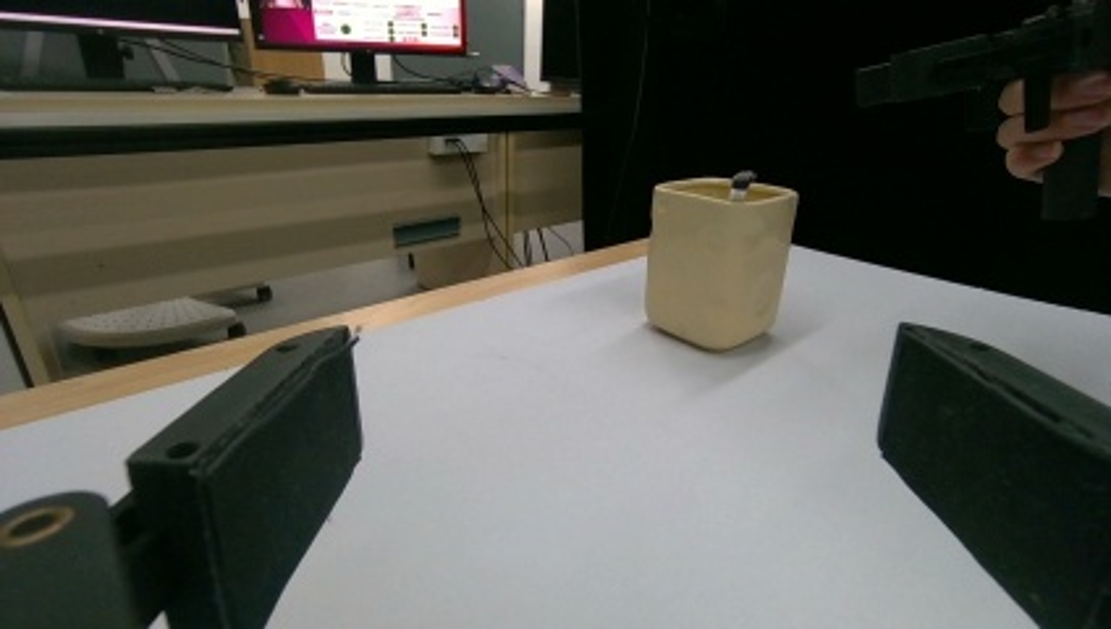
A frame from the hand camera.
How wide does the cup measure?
Somewhere near 10.0 cm.
